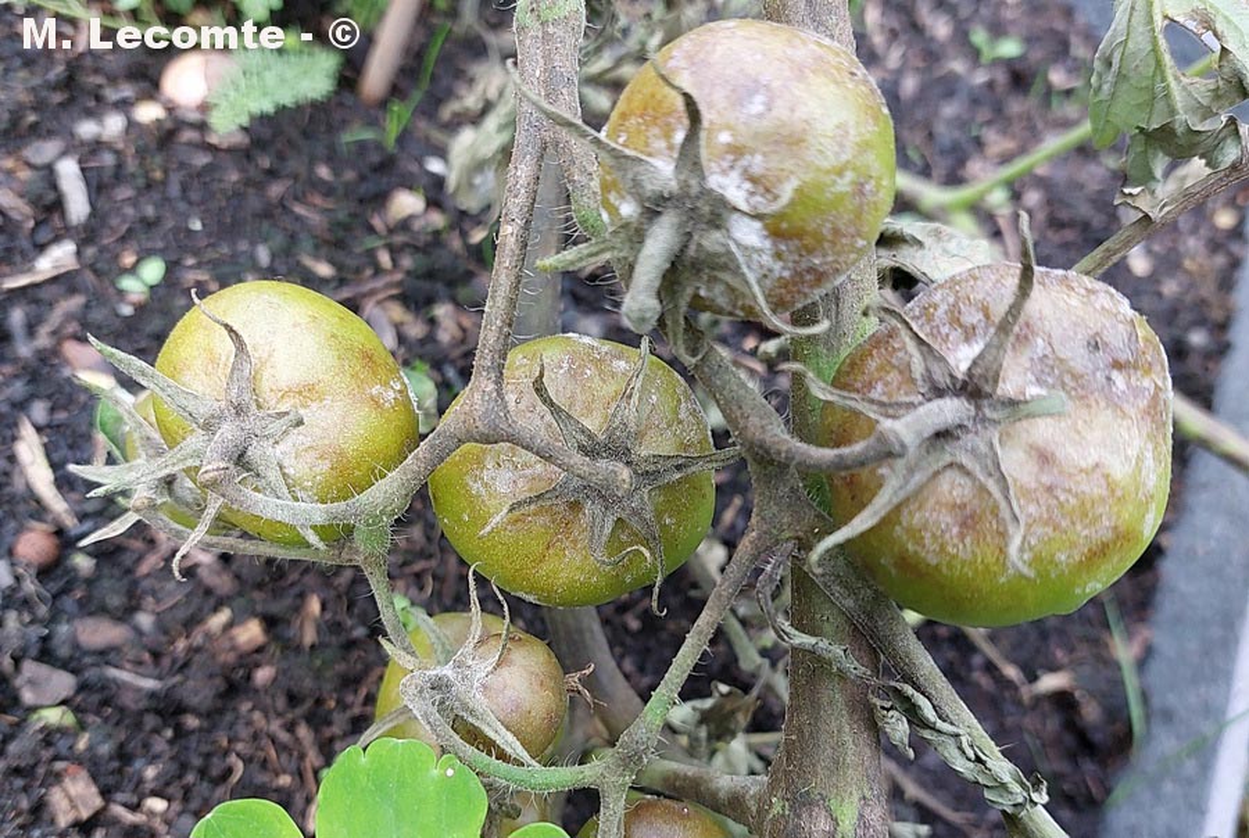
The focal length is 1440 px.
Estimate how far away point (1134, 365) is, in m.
0.234
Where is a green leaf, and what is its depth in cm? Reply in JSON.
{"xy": [272, 83], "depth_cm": 39.9}
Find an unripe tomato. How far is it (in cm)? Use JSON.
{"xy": [1041, 455], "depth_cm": 22.6}
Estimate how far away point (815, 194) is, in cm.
22.5
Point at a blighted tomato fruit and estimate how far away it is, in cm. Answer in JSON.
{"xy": [741, 172], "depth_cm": 22.4}
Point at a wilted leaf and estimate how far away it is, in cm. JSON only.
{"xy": [929, 250], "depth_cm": 30.8}
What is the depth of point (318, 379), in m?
0.276
